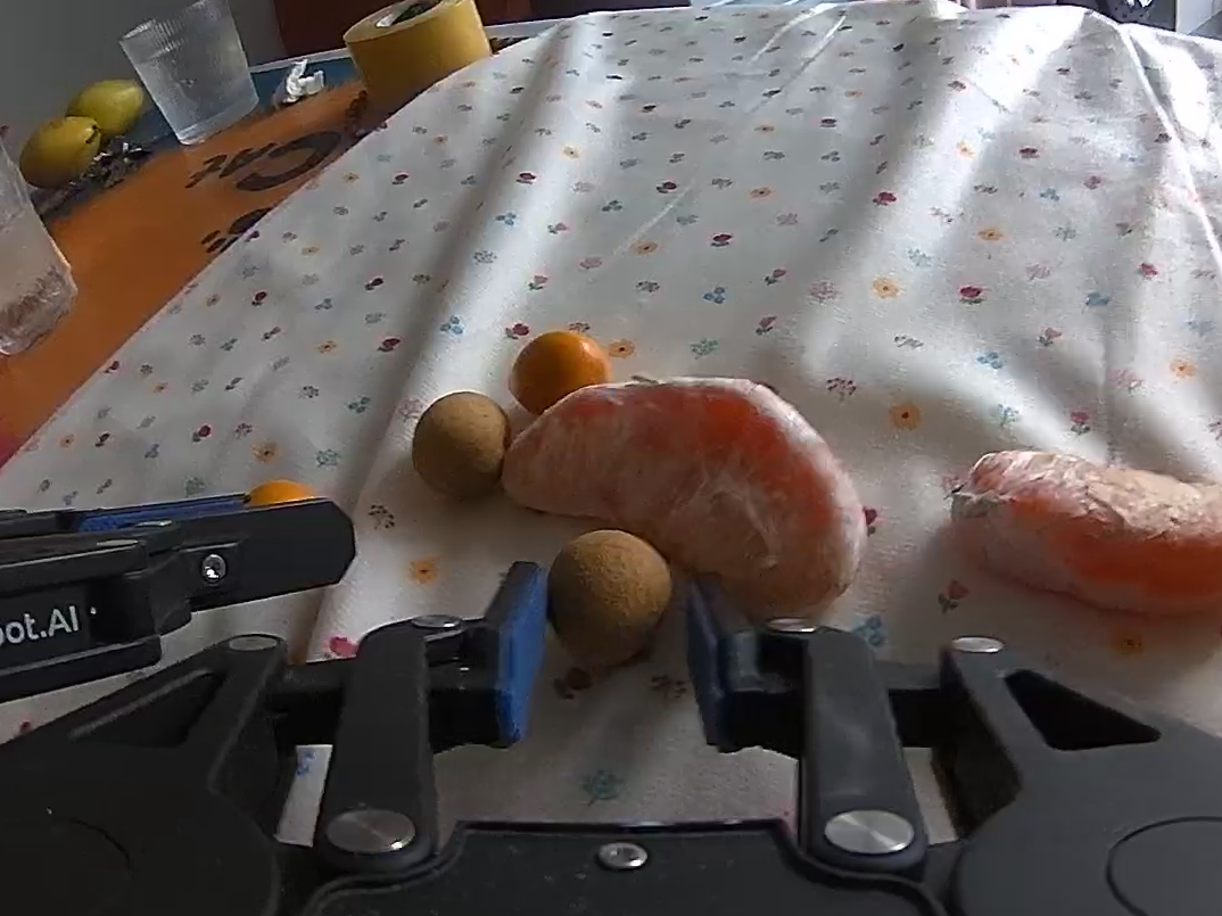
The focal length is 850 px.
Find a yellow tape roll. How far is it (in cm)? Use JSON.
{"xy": [418, 36], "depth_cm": 44.1}
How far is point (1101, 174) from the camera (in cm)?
26.0
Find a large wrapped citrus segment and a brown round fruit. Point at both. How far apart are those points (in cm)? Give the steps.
Large wrapped citrus segment: pixel (695, 492), depth ≈ 18.5 cm
Brown round fruit: pixel (610, 593), depth ≈ 16.6 cm
Difference in the image plane ≈ 2.6 cm
Depth difference = 18.5 - 16.6 = 1.9 cm
Straight-line distance = sqrt(difference in the image plane^2 + depth difference^2) = sqrt(2.6^2 + 1.9^2) = 3.2 cm
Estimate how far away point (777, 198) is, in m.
0.290
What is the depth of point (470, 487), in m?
0.210
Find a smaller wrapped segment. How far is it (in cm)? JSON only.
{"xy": [1115, 533], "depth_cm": 14.1}
